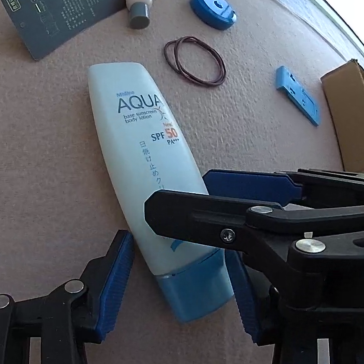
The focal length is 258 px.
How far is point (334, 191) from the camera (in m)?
0.121
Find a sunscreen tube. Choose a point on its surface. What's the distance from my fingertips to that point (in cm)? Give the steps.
Where the fingertips would meet: at (180, 236), depth ≈ 13.1 cm
Sunscreen tube: at (145, 156), depth ≈ 11.7 cm
Ahead = object depth - fingertip depth = 11.7 - 13.1 = -1.4 cm
Right of the fingertips ≈ -1.6 cm
Down from the fingertips ≈ -4.1 cm
Distance = √(ahead² + right² + down²) = √((-1.4)² + (-1.6)² + (-4.1)²) = 4.6 cm
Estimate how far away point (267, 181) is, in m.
0.140
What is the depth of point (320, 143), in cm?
26.4
